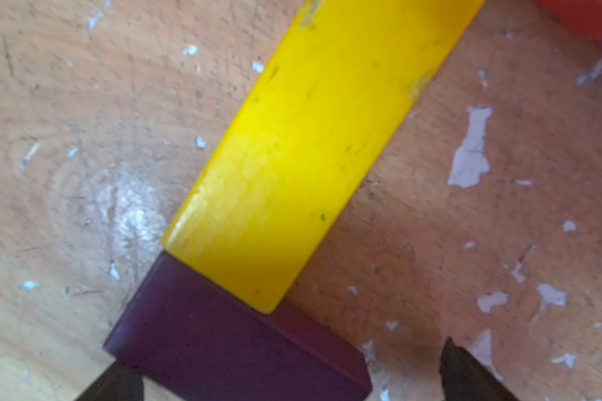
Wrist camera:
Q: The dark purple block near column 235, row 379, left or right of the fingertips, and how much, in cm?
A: left: 1.5 centimetres
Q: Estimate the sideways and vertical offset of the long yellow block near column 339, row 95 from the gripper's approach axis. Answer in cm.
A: right: 0.9 centimetres / up: 6.6 centimetres
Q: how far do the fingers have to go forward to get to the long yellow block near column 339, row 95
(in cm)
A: 1.2 centimetres
